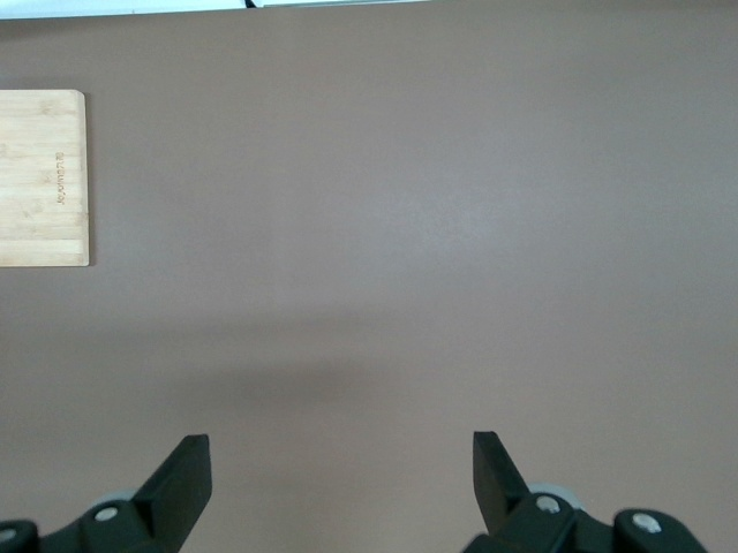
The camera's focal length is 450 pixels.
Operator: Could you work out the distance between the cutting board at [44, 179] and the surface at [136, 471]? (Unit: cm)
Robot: 42.7 cm.
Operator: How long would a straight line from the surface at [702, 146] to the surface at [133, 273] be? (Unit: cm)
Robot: 80.1 cm.
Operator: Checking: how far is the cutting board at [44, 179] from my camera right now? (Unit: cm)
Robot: 60.2 cm.
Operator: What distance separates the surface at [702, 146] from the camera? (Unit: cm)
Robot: 59.9 cm.
